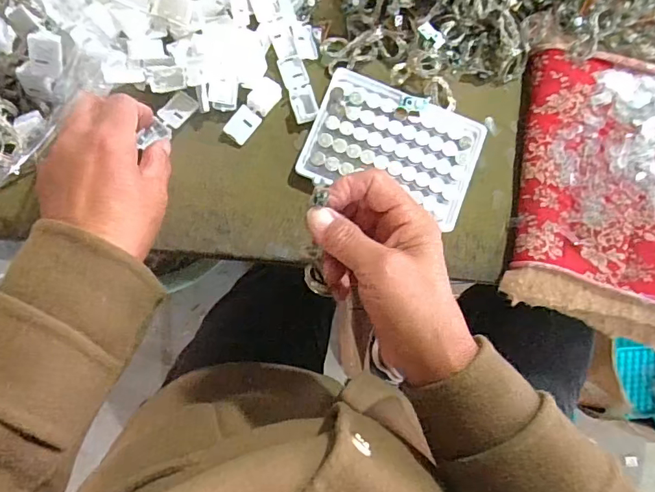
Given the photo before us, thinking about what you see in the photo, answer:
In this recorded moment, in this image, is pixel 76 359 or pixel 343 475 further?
pixel 76 359

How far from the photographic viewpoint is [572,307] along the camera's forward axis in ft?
1.19

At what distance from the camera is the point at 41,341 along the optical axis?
24.8 centimetres

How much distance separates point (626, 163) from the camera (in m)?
0.38

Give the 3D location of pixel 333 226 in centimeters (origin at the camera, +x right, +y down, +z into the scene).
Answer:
(0.3, -1.1, 28.2)

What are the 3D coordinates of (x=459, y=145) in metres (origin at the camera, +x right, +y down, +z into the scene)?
(0.103, -0.078, 0.373)

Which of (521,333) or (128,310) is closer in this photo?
(128,310)

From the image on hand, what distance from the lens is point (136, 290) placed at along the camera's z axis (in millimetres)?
287

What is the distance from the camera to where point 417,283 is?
261mm

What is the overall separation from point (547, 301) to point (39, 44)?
397 mm

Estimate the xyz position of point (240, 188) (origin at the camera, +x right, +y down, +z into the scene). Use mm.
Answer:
(-67, -44, 369)

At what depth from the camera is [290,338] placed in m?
0.58

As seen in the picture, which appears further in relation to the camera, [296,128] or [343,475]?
[296,128]

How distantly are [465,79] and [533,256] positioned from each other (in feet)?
0.51

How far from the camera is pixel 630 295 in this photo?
1.175 feet

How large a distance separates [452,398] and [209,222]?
0.21 meters

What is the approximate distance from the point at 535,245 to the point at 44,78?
37.4 cm

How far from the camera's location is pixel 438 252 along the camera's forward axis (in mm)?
278

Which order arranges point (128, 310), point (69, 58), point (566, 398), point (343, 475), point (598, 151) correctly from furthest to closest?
point (566, 398), point (598, 151), point (69, 58), point (128, 310), point (343, 475)

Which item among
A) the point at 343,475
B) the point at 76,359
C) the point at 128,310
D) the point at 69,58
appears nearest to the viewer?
the point at 343,475

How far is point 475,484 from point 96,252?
9.78 inches

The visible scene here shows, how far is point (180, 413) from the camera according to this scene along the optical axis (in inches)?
16.33

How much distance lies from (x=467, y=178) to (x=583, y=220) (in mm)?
96
